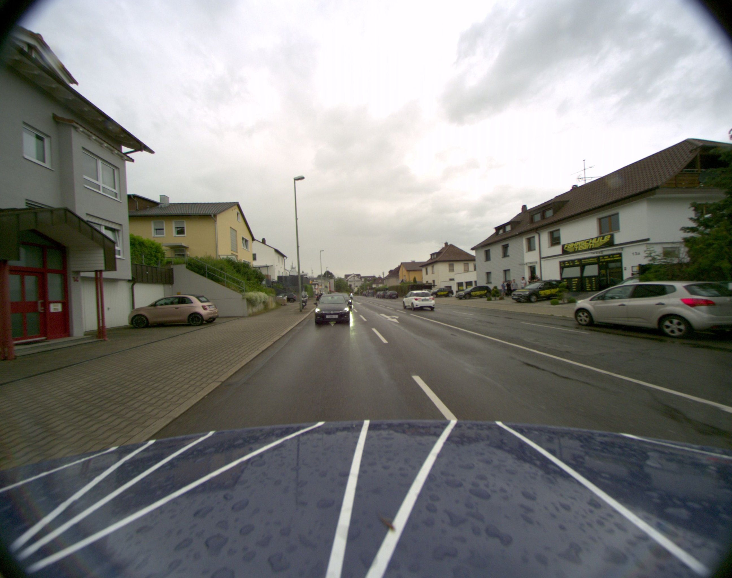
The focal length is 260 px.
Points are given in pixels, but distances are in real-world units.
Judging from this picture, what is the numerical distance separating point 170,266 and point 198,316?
746 centimetres

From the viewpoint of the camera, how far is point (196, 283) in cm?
1683

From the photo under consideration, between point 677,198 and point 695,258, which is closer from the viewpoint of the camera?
point 695,258

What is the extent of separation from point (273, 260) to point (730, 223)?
47.5 meters

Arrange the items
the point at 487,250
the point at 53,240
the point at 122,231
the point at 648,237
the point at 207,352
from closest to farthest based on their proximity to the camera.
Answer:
the point at 207,352 < the point at 53,240 < the point at 122,231 < the point at 648,237 < the point at 487,250

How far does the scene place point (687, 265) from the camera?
9.90 meters

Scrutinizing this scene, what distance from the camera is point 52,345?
24.7ft

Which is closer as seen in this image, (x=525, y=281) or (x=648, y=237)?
(x=648, y=237)

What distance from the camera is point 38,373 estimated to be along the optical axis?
5.57 metres

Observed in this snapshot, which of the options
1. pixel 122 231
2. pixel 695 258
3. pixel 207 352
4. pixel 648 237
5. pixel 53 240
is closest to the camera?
pixel 207 352

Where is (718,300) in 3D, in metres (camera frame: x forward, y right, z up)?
(6.69, 9.13, -0.23)

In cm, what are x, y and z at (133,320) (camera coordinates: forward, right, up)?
(1181, -1075, -133)

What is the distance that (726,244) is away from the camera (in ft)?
28.3

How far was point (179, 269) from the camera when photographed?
55.4 feet

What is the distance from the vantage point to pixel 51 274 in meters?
7.86

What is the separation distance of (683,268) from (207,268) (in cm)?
2393

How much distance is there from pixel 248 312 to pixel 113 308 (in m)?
6.29

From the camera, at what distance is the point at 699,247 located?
9.10 metres

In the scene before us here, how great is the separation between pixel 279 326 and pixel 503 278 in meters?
26.5

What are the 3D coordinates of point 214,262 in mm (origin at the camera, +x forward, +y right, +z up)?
(17866, -10657, 2003)

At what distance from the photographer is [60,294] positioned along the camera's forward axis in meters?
8.09

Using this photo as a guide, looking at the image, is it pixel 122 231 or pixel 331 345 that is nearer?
pixel 331 345

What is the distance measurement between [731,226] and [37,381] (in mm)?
20375
